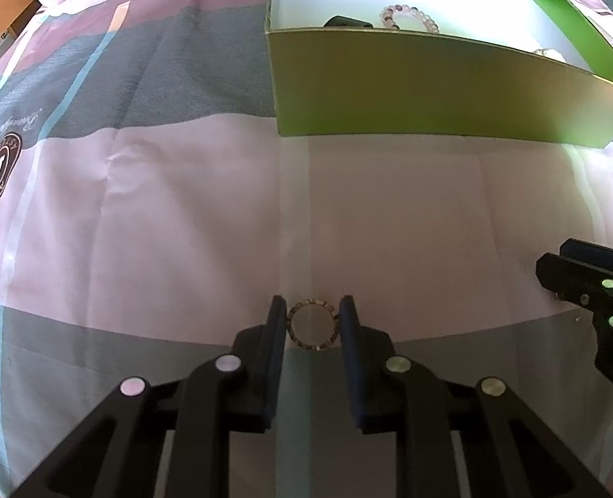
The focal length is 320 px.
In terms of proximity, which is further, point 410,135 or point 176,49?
point 176,49

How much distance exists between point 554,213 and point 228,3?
0.326 metres

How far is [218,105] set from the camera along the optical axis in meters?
0.180

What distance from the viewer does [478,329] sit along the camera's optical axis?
13.4 cm

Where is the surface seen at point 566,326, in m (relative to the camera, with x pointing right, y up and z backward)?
(0.148, -0.048, -0.131)

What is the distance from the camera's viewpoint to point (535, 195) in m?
0.157

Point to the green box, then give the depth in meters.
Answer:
[439, 78], 0.127 meters

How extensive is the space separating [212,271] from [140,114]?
12.9cm

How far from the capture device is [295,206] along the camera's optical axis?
6.15 inches

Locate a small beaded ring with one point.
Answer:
(311, 325)

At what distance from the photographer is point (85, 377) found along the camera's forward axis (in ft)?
0.418

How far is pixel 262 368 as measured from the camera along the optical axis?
3.23 inches

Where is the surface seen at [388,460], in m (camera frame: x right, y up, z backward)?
(0.036, -0.097, -0.116)

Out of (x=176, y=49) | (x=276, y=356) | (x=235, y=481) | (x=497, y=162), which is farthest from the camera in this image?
(x=176, y=49)

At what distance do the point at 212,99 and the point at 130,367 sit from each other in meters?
0.166

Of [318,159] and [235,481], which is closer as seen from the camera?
[235,481]

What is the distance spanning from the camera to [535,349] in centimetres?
12.9

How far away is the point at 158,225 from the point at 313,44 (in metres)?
0.118

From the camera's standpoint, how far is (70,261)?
148mm
